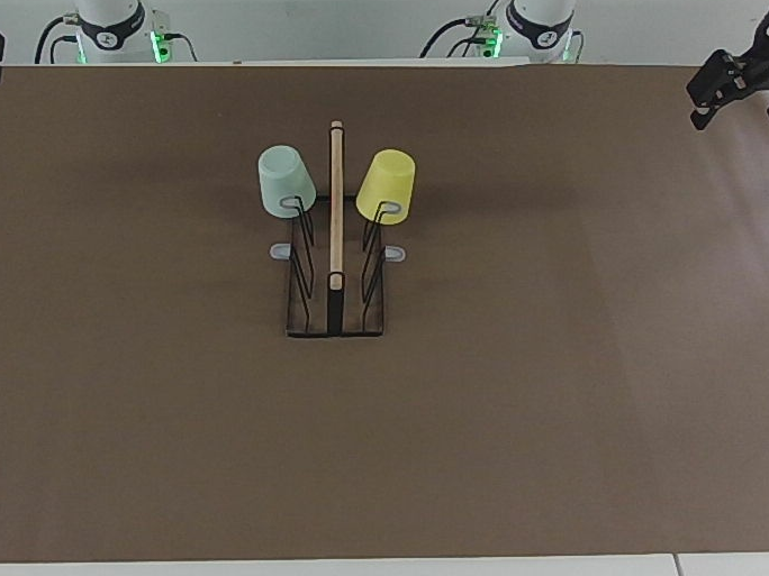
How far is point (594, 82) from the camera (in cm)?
123.0
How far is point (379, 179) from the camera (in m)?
0.927
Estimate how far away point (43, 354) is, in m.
0.921
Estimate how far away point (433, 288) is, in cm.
99.2
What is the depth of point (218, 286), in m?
0.986
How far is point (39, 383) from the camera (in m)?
0.897
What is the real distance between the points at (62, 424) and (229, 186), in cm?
41.6
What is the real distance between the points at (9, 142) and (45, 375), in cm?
42.8
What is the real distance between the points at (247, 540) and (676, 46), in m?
1.908
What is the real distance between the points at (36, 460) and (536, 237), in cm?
74.9
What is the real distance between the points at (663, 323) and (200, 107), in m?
0.795
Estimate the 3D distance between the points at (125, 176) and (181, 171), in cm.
8.8
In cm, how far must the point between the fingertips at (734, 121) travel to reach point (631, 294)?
31.0
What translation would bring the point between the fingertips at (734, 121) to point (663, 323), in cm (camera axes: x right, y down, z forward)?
1.1, 26.1, 18.8
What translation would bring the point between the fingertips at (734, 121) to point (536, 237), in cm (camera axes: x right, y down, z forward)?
-14.0, 14.5, 27.2
